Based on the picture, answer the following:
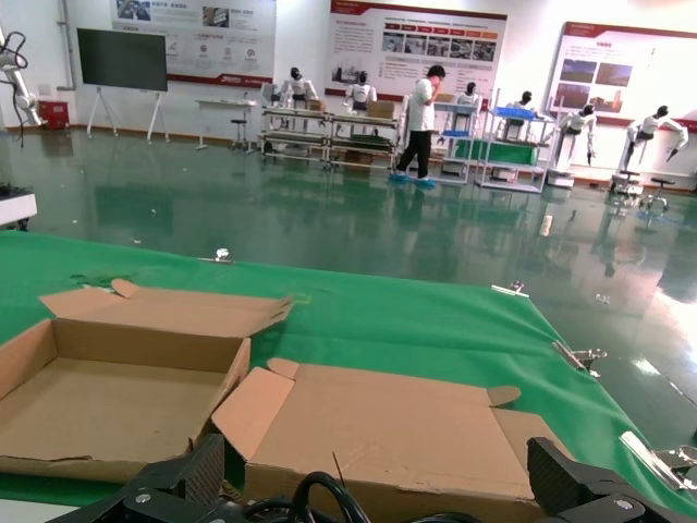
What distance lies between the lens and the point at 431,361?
59.4 cm

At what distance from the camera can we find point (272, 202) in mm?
4560

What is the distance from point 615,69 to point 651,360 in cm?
526.1

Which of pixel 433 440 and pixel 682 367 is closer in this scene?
pixel 433 440

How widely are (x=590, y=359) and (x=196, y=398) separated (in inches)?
21.97

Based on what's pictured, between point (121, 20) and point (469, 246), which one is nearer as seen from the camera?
point (469, 246)

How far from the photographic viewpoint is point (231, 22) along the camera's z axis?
20.584ft

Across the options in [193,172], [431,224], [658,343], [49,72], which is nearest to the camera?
[658,343]

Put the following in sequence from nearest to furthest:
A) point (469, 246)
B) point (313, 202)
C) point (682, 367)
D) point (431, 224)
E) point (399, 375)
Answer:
point (399, 375)
point (682, 367)
point (469, 246)
point (431, 224)
point (313, 202)

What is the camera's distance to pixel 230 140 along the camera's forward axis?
676.5cm

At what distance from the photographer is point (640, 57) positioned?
19.180ft

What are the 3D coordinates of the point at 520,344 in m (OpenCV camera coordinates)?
(0.262, 0.125, 0.659)

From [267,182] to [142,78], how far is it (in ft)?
9.595

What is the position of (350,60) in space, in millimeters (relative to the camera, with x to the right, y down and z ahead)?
(-10, -3067, 6392)

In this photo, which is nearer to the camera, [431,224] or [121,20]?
[431,224]

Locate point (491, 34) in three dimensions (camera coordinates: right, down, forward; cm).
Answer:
(203.8, -332.9, 612.0)

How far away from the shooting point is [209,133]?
21.959 feet

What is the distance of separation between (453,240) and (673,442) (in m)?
2.473

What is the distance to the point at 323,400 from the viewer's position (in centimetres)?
45.9

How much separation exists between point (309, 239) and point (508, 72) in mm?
4447

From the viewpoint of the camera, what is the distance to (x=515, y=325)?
0.720 m

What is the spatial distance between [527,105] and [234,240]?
4885 millimetres

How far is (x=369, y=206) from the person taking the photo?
4.772 m
